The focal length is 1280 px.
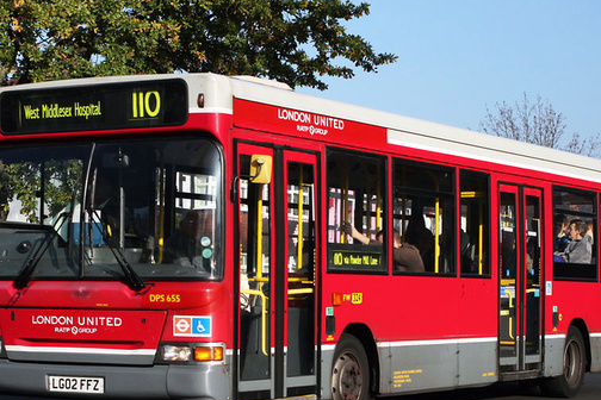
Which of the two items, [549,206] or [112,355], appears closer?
[112,355]

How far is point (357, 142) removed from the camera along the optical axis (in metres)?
13.0

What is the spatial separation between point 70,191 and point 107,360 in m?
1.53

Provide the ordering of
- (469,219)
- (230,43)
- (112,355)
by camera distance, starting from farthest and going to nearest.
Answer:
1. (230,43)
2. (469,219)
3. (112,355)

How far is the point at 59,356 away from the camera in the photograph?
11.2 metres

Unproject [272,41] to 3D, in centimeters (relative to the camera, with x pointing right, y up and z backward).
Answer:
(-60, 340, -2756)

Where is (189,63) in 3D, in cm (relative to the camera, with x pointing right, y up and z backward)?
(-231, 283, -2669)

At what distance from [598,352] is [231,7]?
37.9ft

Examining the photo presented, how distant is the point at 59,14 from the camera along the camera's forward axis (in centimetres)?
2293

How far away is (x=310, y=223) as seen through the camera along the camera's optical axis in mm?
12188

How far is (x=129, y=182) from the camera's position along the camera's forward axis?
11.1 m

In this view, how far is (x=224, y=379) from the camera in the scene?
10.8 metres

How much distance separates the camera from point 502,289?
1562 cm

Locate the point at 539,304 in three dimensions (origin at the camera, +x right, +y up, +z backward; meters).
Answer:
(3.05, -1.33, -16.39)

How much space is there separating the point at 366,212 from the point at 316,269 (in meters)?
1.14

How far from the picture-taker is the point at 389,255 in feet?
44.2

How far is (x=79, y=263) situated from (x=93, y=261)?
15 centimetres

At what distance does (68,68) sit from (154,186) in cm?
1277

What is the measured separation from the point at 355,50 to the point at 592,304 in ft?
38.3

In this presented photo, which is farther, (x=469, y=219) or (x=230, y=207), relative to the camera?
(x=469, y=219)

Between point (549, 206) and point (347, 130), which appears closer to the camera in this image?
point (347, 130)

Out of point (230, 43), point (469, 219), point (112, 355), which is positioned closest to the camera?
point (112, 355)

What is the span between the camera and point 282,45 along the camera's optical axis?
2801cm
